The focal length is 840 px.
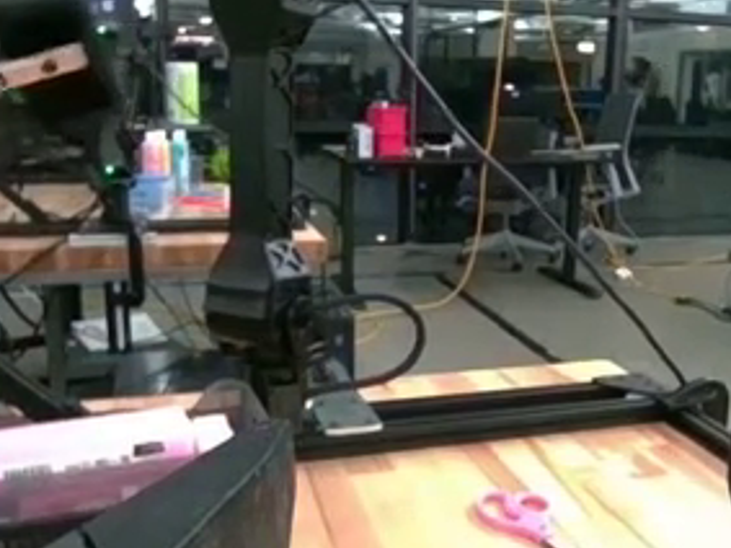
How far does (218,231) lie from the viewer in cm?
174.3

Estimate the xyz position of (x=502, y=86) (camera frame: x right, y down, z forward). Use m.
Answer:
(0.792, -1.065, 4.794)

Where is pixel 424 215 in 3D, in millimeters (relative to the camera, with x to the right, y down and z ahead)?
(383, -357, 5237)

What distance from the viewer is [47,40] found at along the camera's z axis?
1.167 ft

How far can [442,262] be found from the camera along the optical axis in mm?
5171

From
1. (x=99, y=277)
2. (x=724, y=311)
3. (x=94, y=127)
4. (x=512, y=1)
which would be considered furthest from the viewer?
(x=512, y=1)

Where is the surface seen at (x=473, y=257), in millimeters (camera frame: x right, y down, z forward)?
(638, -95, 4834)

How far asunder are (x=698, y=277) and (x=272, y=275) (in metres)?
4.716

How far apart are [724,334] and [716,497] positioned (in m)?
3.524

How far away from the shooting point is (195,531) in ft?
0.244

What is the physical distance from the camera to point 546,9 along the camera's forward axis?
4996 mm

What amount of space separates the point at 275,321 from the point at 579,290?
421.1 centimetres

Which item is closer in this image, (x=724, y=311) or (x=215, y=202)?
(x=215, y=202)

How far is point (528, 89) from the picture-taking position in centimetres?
496.2

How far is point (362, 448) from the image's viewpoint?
714mm

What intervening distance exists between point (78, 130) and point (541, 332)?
3.614 m

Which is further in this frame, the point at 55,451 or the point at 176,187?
the point at 176,187

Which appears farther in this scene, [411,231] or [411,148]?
[411,231]

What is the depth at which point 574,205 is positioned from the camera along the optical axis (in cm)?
482.2

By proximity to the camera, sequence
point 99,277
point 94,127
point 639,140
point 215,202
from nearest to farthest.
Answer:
point 94,127 → point 99,277 → point 215,202 → point 639,140

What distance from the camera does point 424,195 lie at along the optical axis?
17.060 ft

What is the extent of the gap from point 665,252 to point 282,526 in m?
5.677

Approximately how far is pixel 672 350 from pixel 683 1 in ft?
9.355
